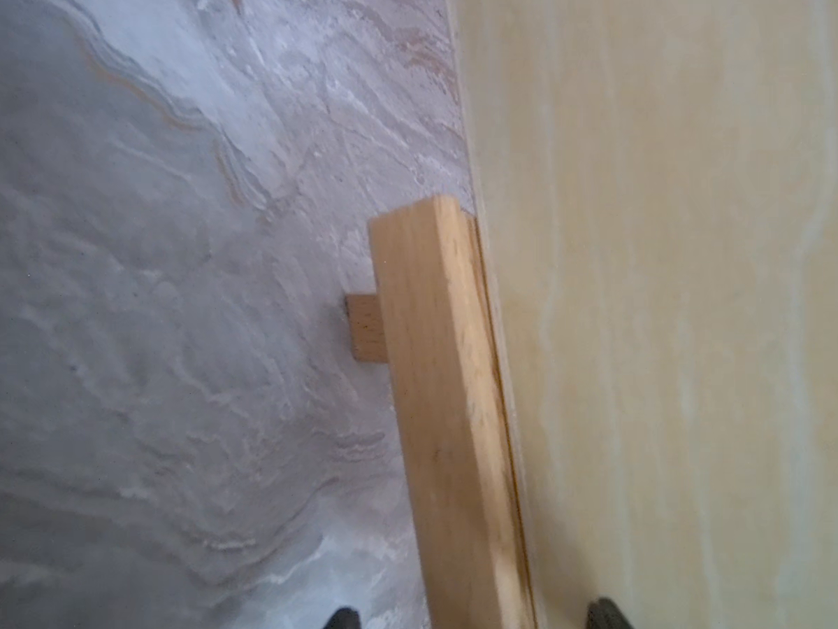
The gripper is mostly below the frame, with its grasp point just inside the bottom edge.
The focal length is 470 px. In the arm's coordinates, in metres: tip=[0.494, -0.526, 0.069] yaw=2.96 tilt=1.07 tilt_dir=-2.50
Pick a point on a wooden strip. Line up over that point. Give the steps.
Wooden strip: at (364, 306)
Going straight down, the gripper lands at: (343, 589)
Error right in the picture: about -0.002 m
Error up in the picture: about 0.071 m
Picture right, in the arm's axes = (cos(yaw), sin(yaw)) = (cos(2.96), sin(2.96)) = (-0.984, 0.181)
Picture up, in the arm's axes = (-sin(yaw), cos(yaw)) = (-0.181, -0.984)
Move = error right * picture right + error up * picture up = -0.002 * (-0.984, 0.181) + 0.071 * (-0.181, -0.984) = (-0.011, -0.070) m
Target = tip + move = (0.494, -0.526) + (-0.011, -0.070) = (0.483, -0.596) m
Length of the move = sqrt((-0.011)^2 + (-0.070)^2) = 0.071 m
Lined up before the move (within 0.02 m)? 0.071 >= 0.02, so no
